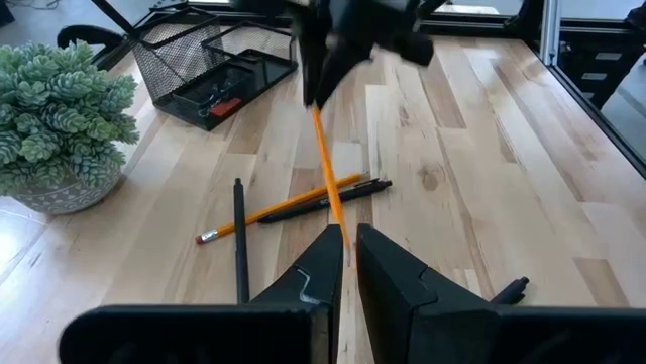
The lateral correction needed for the black pen is to the right.
Only counting the approach direction, the black pen is forward of the fingertip plane by 227 mm.
Relative to the gripper, the orange pencil @ <306, 197> is on the left.
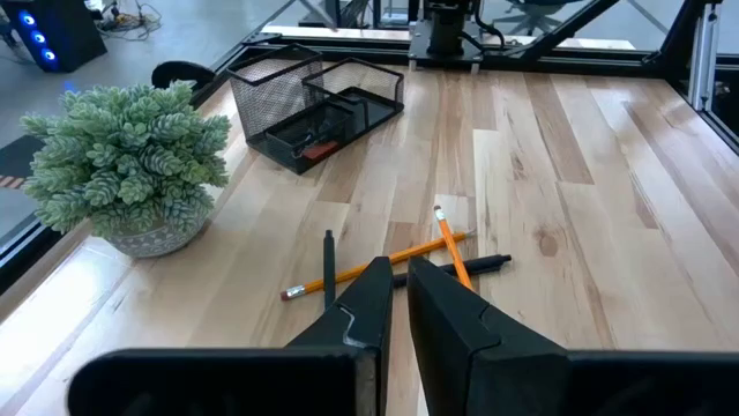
The lateral correction needed for the short orange pen-like stick @ <450, 240> is to the right.
Only counting the approach direction, the short orange pen-like stick @ <450, 240> is forward of the fingertip plane by 219 mm.
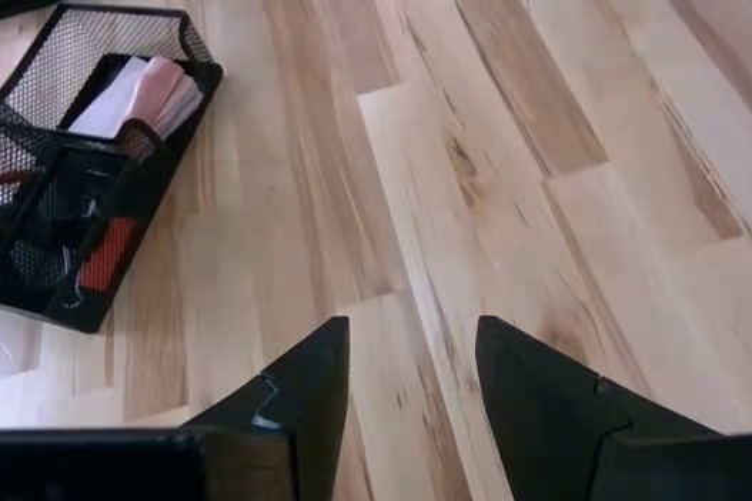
The lateral correction needed for the organizer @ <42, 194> is to the left.
Only counting the approach direction, the organizer is forward of the fingertip plane by 184 mm.
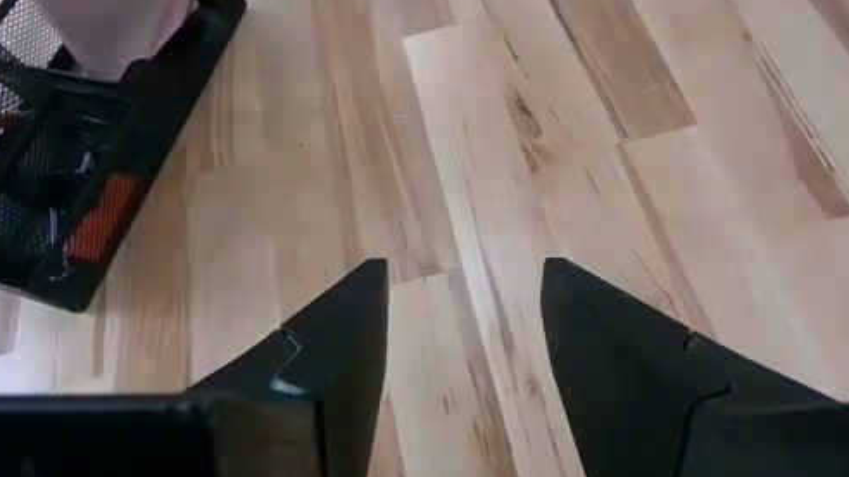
The lateral correction needed for the organizer @ <16, 168> is to the left.
Only counting the approach direction, the organizer @ <16, 168> is forward of the fingertip plane by 178 mm.
